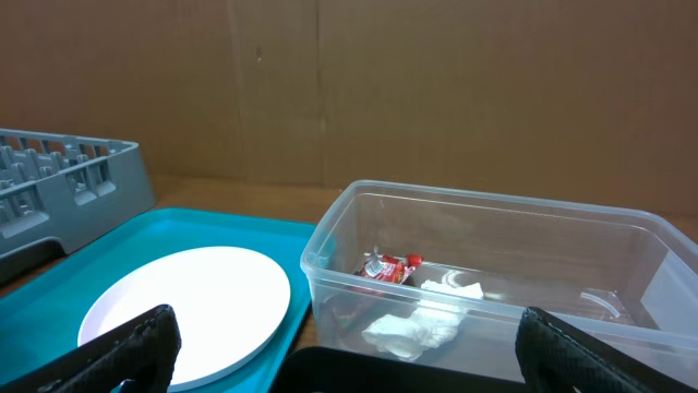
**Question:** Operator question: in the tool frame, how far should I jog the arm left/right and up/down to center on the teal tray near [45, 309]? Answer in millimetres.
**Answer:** 308 mm to the left / 183 mm down

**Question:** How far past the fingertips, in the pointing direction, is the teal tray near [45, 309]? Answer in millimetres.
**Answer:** 203 mm

